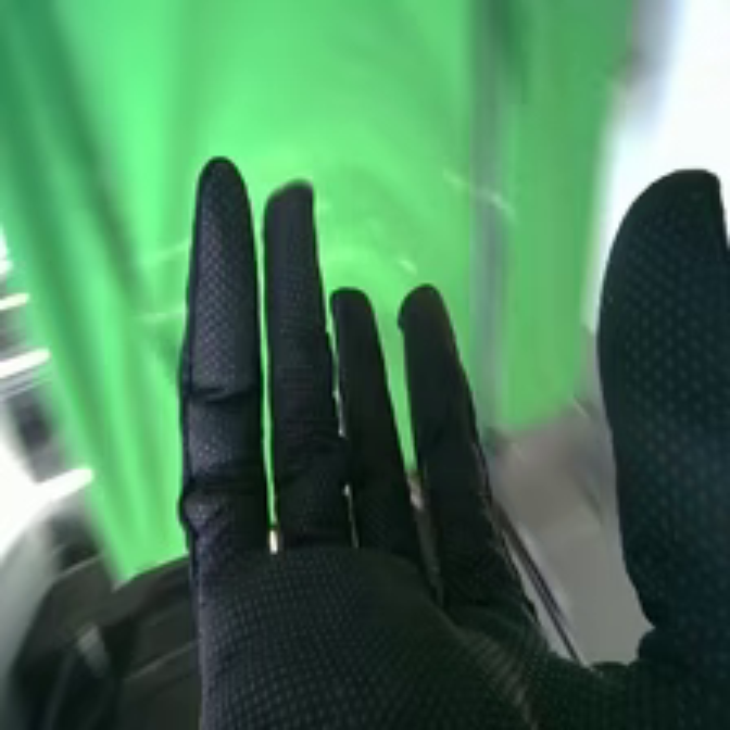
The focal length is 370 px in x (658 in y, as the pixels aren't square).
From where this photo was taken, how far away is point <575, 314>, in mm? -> 1461 mm
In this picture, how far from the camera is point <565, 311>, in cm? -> 144.1 cm
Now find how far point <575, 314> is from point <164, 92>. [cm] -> 149.5 cm
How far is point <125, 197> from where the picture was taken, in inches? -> 42.2 in
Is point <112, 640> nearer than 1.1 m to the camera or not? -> no
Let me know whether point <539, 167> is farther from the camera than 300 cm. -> no
